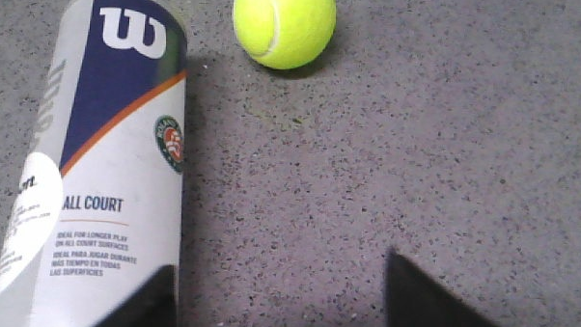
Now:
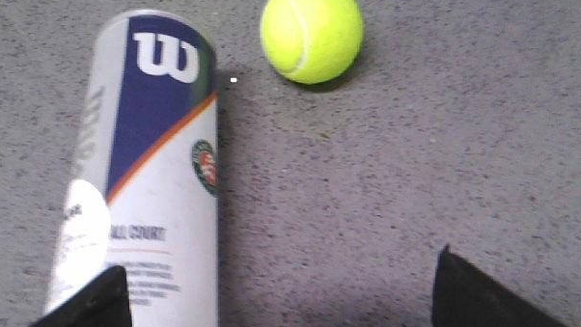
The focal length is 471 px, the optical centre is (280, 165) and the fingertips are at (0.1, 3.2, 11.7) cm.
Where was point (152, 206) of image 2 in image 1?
[109, 177]
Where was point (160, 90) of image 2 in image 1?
[124, 63]
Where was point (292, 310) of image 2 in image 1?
[259, 293]
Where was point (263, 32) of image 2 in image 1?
[236, 14]
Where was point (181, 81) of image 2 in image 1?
[147, 56]
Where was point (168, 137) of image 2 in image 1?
[131, 110]
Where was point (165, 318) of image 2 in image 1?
[118, 289]
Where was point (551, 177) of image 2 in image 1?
[521, 160]
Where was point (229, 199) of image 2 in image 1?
[197, 183]
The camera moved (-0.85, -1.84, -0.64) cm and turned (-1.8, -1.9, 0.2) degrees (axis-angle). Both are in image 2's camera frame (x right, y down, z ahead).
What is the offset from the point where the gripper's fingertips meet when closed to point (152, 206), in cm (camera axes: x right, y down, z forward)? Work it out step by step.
In image 1: (109, 177)
Lens distortion: small
Corrected for the turn = (109, 177) rotated by (1.8, 1.9, -0.2) degrees = (127, 163)
Disparity in y = 163 − 206 = -43 px
Pixels from centre = 163 − 165 = -2 px
Depth = (focal length × move down − pixels from centre × move ahead) ÷ disparity = (471 × (-1.84) − (-2) × (-0.64)) ÷ (-43) = (-866.64 − 1.28) ÷ (-43) = -867.92 ÷ (-43) = 20.2 cm
Right of the camera = (x − centre x) × depth ÷ focal length = (152 − 280) × 20.2 ÷ 471 = -5.5 cm
Down from the camera = (y − centre y) × depth ÷ focal length = (206 − 165) × 20.2 ÷ 471 = 1.8 cm
From the fingertips = (right, down, depth) − fingertips = (-5.5, 1.8, 20.2) − (0.1, 3.2, 11.7) = (-5.6, -1.4, 8.5) cm
Between the fingers? no
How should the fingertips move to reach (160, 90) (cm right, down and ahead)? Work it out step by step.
In image 1: (124, 63)
Lens distortion: small
Corrected for the turn = (124, 63) rotated by (1.8, 1.9, -0.2) degrees = (140, 49)
Disparity in y = 49 − 90 = -41 px
Pixels from centre = 49 − 165 = -116 px
Depth = (focal length × move down − pixels from centre × move ahead) ÷ disparity = (471 × (-1.84) − (-116) × (-0.64)) ÷ (-41) = (-866.64 − 74.24) ÷ (-41) = -940.88 ÷ (-41) = 22.9 cm
Right of the camera = (x − centre x) × depth ÷ focal length = (160 − 280) × 22.9 ÷ 471 = -5.8 cm
Down from the camera = (y − centre y) × depth ÷ focal length = (90 − 165) × 22.9 ÷ 471 = -3.6 cm
From the fingertips = (right, down, depth) − fingertips = (-5.8, -3.6, 22.9) − (0.1, 3.2, 11.7) = (-5.9, -6.8, 11.2) cm
Between the fingers? no
